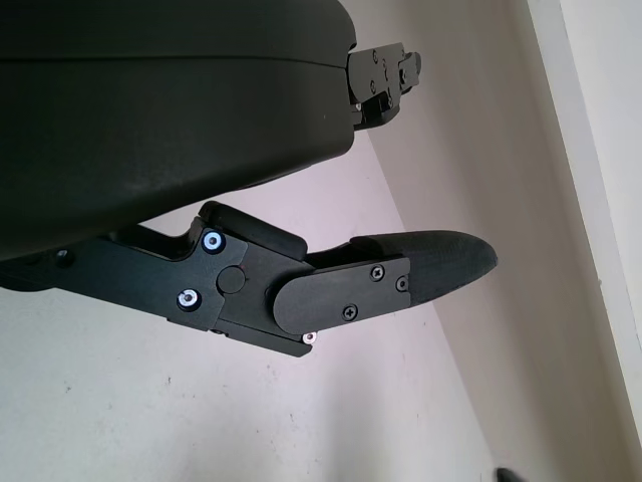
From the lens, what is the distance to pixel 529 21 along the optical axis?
1.486 ft

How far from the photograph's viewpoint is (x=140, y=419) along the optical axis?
150mm

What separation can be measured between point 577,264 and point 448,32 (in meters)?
0.347

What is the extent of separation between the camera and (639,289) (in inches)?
19.68

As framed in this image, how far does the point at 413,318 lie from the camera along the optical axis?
18.97 inches

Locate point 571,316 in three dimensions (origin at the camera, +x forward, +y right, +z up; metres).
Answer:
(0.549, 0.353, -0.112)

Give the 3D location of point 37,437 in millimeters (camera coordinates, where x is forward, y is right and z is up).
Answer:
(118, -86, -61)

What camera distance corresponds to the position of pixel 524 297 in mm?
563

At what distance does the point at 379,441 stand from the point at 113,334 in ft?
0.806

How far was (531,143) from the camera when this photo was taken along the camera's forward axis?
49.5 cm

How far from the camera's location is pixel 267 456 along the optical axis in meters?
0.202

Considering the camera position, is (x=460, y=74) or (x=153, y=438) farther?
(x=460, y=74)

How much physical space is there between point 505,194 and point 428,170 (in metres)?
0.106

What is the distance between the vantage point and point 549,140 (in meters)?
0.486

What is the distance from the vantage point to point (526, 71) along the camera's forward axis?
0.471 meters

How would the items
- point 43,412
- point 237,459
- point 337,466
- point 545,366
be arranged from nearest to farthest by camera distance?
point 43,412 < point 237,459 < point 337,466 < point 545,366

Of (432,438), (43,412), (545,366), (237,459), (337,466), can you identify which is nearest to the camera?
(43,412)

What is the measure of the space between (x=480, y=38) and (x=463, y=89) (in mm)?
61

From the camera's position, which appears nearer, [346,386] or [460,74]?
[346,386]

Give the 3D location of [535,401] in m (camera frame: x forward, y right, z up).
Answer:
(0.611, 0.337, -0.257)

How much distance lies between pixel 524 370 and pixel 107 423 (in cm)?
61.9

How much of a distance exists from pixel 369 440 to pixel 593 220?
1.330 ft

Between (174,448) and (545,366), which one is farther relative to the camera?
(545,366)
